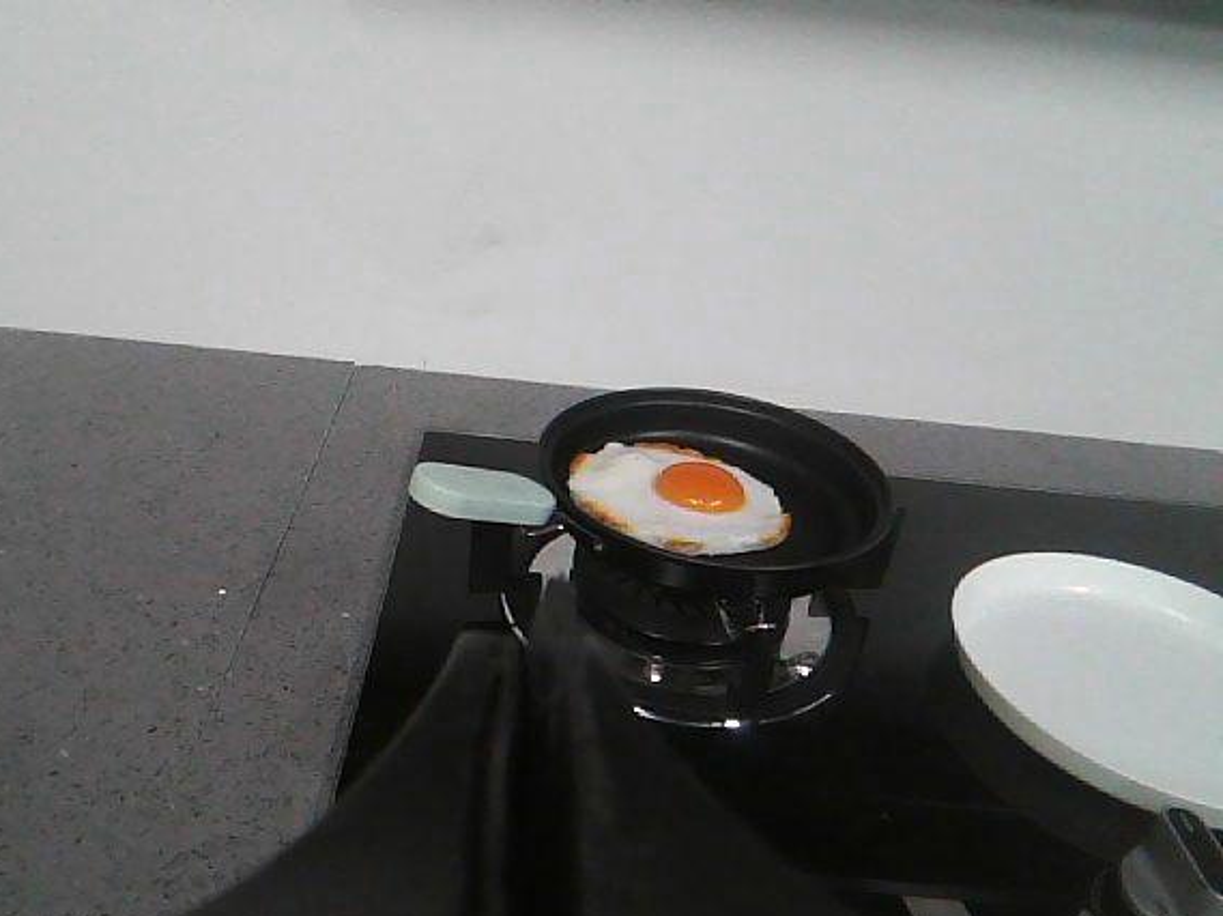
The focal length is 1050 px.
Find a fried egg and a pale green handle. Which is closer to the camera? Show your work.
Fried egg: pixel (680, 499), depth ≈ 48.8 cm
Pale green handle: pixel (465, 493), depth ≈ 39.9 cm
Comparison: 39.9 < 48.8
Closer: pale green handle
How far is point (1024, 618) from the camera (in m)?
0.55
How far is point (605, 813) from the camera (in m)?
0.08
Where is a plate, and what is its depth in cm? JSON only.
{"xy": [1090, 654], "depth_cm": 53.6}
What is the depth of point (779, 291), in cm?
73.9
